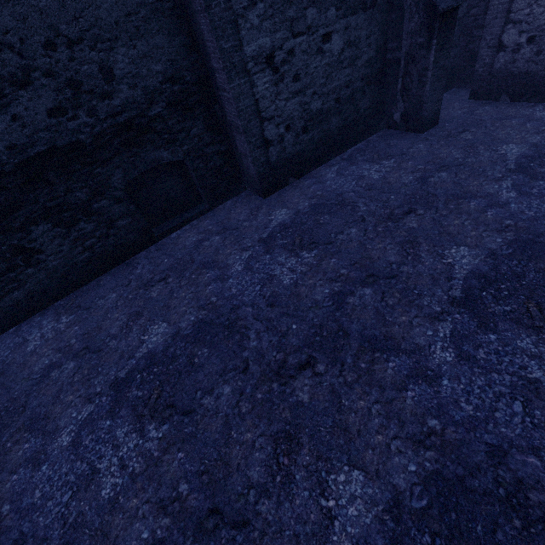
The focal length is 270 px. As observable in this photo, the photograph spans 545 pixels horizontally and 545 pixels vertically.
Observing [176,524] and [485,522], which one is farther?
[176,524]

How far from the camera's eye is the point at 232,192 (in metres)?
6.82

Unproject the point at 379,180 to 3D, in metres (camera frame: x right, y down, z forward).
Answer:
(2.27, -1.96, 5.78)

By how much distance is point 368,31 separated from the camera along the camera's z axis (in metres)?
5.82

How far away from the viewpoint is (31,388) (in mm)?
4184

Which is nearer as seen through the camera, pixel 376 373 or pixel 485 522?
pixel 485 522

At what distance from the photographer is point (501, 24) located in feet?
20.1

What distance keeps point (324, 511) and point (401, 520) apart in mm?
625

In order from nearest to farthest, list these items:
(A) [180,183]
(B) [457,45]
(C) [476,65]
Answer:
(A) [180,183]
(C) [476,65]
(B) [457,45]

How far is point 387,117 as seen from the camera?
7223mm

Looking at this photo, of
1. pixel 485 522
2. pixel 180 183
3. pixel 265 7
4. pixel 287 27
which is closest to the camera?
pixel 485 522

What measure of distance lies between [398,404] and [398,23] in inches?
294

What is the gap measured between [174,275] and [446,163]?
5.93m

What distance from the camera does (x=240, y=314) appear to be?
13.6 feet

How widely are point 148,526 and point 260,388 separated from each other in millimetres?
1614

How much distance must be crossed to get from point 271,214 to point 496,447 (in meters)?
4.92

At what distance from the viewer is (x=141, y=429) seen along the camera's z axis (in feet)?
10.8

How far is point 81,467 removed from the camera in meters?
3.16

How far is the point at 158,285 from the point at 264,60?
4.58 meters

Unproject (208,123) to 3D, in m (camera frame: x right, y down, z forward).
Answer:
(-1.34, -3.12, 5.68)

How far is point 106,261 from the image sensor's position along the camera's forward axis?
19.1ft

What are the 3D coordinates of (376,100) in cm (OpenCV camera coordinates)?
(263, -432, 687)

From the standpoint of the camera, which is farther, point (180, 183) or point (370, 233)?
point (180, 183)
